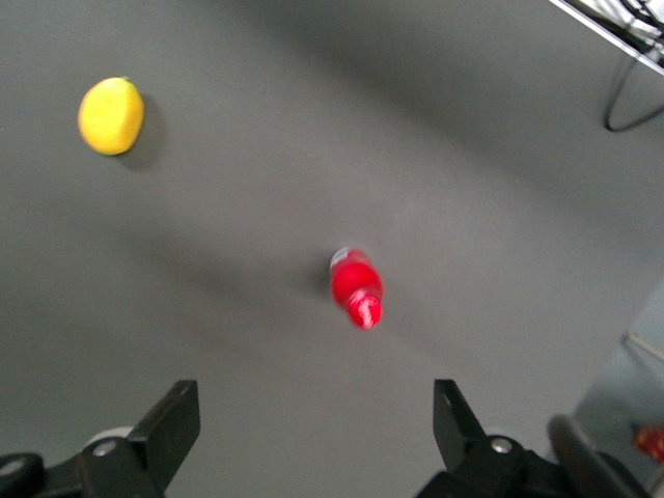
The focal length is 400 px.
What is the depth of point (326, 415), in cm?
51.2
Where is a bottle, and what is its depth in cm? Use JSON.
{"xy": [356, 284], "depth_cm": 34.8}
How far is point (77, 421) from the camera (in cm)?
49.7
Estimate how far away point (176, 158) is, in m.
0.459
